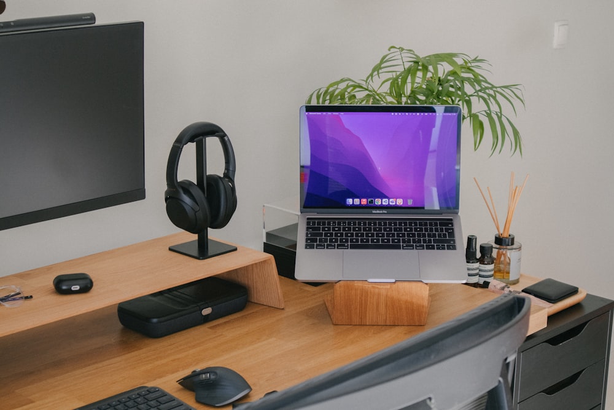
[request] Quick check: the black headphone stand near (202,240) wider than 0.28 feet? Answer yes or no.
[reply] Yes.
[request] What size is the black headphone stand near (202,240) along its longest edge?
[reply] 0.7 feet.
[request] Please report the distance between the lens and the laptop keyboard near (380,233).
[reply] 7.0 feet.
